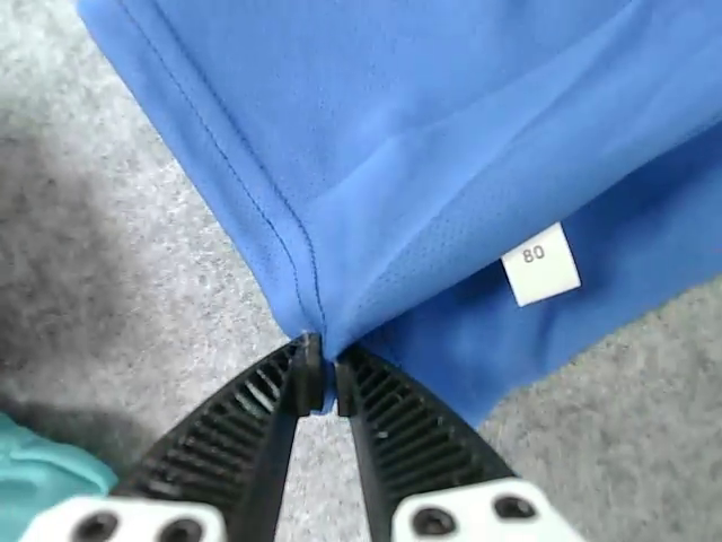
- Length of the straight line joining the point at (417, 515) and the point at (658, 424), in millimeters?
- About 105 mm.
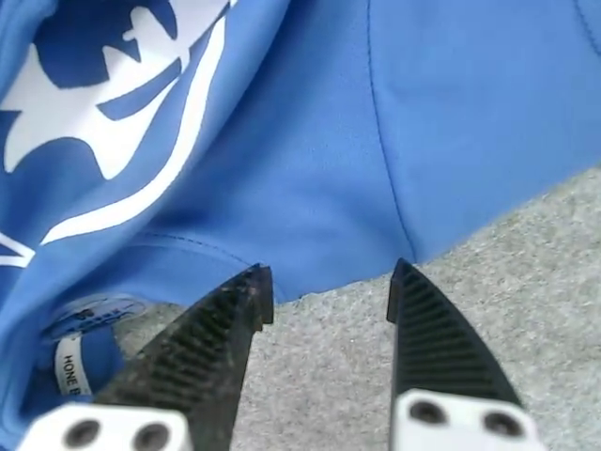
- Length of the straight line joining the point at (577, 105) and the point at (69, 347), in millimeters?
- About 200 mm.
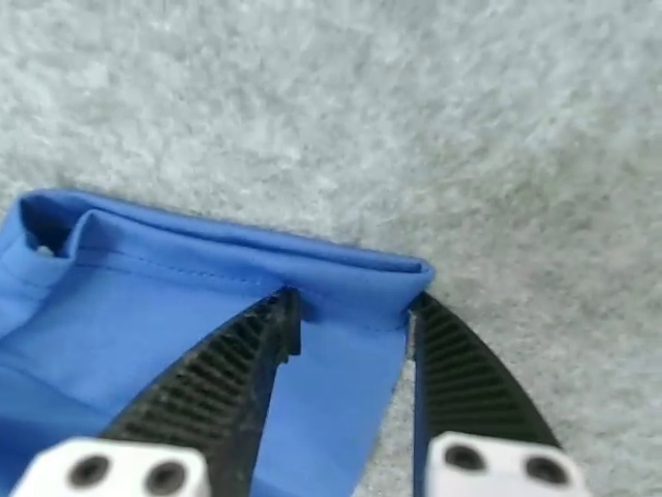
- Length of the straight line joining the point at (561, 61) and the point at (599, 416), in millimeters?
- About 100 mm.
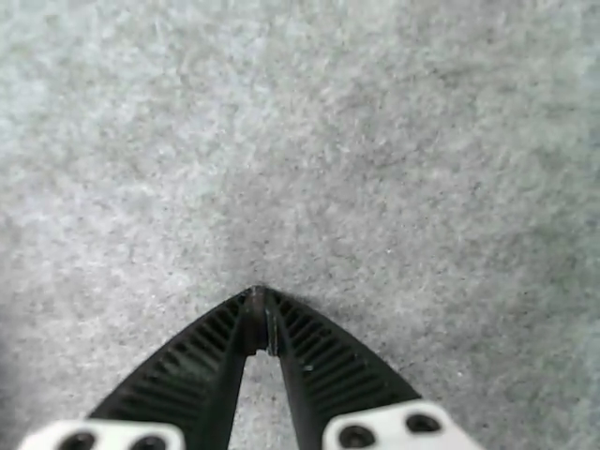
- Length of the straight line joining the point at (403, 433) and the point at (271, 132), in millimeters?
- About 72 mm.
